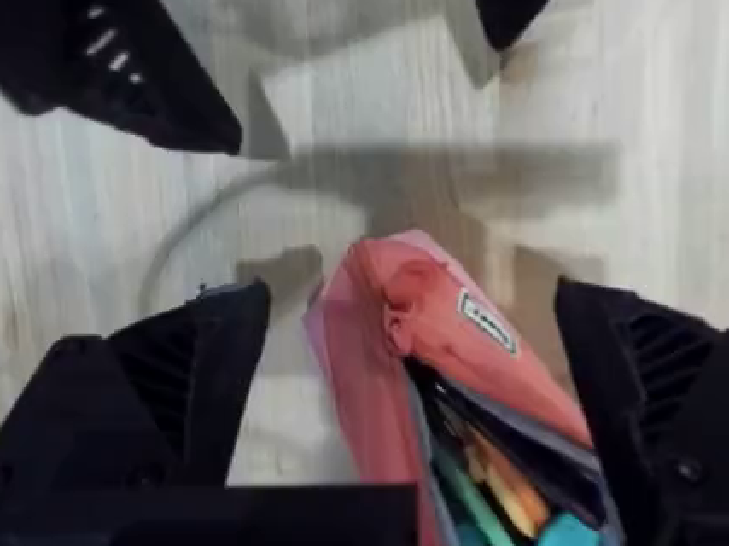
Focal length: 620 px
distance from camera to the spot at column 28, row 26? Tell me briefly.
It's roughly 16.3 cm from the lens.

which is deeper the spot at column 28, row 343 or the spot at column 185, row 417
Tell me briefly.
The spot at column 28, row 343 is the more distant one.

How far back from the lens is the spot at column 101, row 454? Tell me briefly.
About 13.0 cm.

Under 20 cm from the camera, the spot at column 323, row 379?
nope

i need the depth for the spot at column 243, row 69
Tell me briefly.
About 30.2 cm from the camera.

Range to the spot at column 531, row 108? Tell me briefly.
That's 29.9 cm.

